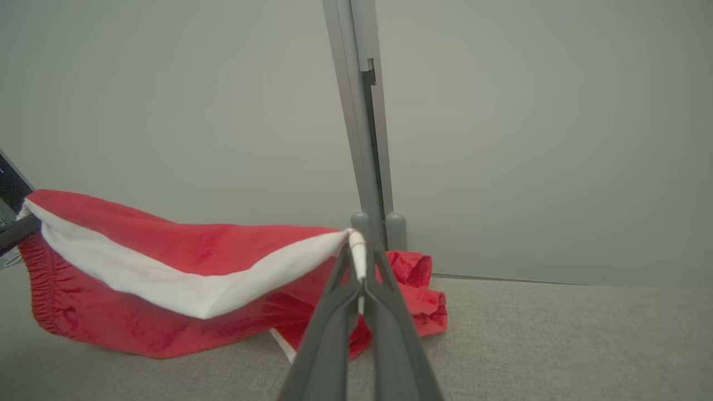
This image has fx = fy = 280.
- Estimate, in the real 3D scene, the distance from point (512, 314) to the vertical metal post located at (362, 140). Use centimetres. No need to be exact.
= 38
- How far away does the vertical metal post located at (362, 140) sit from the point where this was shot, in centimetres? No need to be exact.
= 48
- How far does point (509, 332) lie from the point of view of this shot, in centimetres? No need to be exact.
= 17
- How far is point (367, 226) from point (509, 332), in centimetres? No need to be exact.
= 43
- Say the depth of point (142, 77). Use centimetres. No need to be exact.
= 51
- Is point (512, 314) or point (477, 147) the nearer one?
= point (512, 314)
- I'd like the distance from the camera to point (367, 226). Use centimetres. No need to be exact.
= 59
